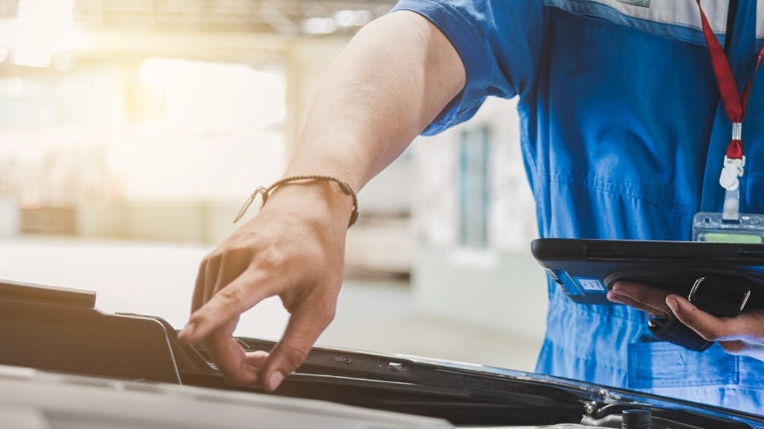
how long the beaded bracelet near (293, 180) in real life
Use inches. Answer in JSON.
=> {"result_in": 3.2}
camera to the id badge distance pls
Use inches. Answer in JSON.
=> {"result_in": 54.3}
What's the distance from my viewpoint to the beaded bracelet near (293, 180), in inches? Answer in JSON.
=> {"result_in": 43.1}
